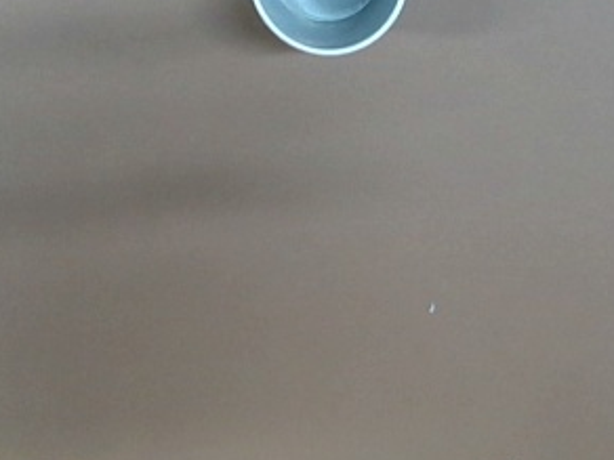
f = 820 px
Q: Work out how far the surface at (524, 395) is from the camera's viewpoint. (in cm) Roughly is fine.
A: 64 centimeters
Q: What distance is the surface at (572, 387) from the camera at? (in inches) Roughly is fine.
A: 25 inches
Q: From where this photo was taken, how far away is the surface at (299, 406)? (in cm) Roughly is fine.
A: 65 centimeters
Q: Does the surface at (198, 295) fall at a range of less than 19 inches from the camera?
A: no
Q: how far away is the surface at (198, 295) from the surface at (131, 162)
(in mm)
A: 112 millimeters
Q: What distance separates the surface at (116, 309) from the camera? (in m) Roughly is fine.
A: 0.62 meters
